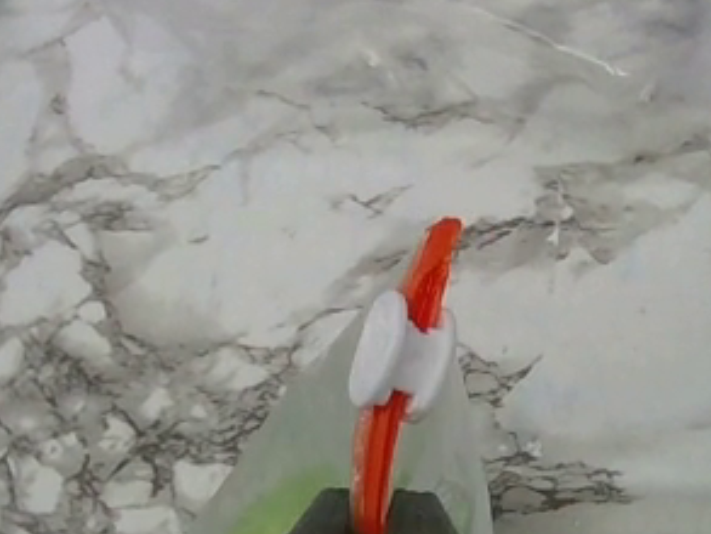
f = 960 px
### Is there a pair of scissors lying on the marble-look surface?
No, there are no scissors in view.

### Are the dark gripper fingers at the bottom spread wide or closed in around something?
Closed in around the red strip

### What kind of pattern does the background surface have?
It has a marble-like pattern of grey and brownish veins on white.

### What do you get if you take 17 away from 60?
Taking 17 away from 60 leaves 43.

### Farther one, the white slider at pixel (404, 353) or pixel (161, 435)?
Pixel (161, 435) is farther.

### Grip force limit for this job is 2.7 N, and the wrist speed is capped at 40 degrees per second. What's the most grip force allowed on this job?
The grip force limit is 2.7 N.

